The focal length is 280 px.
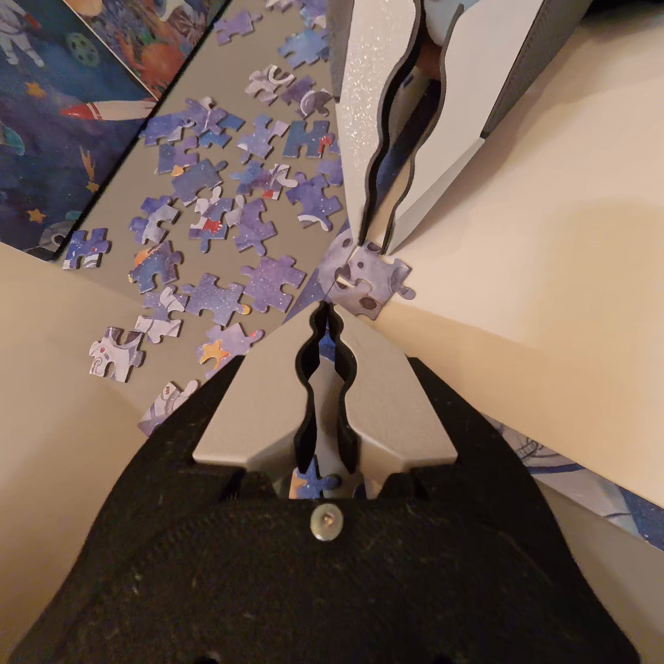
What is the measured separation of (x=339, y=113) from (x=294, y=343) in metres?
0.11

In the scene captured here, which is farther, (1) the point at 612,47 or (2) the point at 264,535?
(1) the point at 612,47

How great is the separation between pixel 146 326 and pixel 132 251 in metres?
0.06

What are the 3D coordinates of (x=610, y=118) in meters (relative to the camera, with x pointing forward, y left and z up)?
(0.159, -0.159, 0.122)

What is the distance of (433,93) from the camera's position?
0.602 feet

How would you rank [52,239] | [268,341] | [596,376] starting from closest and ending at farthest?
1. [268,341]
2. [596,376]
3. [52,239]

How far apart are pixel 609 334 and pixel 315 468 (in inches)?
6.12

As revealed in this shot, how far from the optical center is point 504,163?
163mm

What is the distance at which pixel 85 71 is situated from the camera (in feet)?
0.61

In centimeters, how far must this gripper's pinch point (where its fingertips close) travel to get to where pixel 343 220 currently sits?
5.9

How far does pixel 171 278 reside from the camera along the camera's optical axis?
0.595ft

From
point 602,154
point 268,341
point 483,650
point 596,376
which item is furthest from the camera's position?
point 602,154

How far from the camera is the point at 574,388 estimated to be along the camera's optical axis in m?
0.13

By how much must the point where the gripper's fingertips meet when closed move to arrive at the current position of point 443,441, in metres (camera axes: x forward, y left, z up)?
(-0.084, -0.027, -0.041)

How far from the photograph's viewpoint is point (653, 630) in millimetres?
106

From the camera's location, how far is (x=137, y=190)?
206 millimetres

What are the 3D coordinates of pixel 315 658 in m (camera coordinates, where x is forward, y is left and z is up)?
(0.037, 0.002, -0.043)

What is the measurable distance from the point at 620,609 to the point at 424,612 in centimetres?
13.8

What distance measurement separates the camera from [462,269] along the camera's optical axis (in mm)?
152

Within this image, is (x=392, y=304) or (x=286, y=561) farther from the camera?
(x=392, y=304)

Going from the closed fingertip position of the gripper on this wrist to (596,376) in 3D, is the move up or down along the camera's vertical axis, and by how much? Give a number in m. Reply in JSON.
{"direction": "down", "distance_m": 0.035}

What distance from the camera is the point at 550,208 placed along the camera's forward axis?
152mm

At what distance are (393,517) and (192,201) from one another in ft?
0.72

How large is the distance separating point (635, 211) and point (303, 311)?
17.9 cm

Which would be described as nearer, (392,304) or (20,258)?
(392,304)

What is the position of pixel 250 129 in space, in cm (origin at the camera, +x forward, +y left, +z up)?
(20.4, 6.0, 14.8)

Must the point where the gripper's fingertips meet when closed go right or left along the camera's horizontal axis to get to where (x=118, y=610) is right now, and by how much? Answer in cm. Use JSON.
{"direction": "left", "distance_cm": 3.1}
